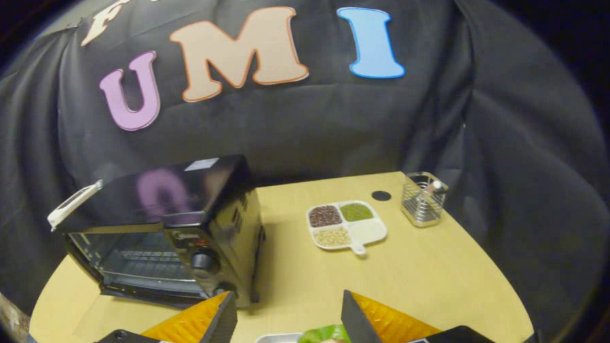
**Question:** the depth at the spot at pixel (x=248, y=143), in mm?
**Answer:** 633 mm

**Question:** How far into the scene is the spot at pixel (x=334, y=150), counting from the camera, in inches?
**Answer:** 25.4 in

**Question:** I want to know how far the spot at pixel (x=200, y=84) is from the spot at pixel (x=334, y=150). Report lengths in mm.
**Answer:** 450 mm

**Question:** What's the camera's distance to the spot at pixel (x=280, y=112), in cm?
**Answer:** 59.6 cm

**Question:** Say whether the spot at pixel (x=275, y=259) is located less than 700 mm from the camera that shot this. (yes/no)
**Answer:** Yes

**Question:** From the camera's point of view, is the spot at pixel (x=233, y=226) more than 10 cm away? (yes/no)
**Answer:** Yes

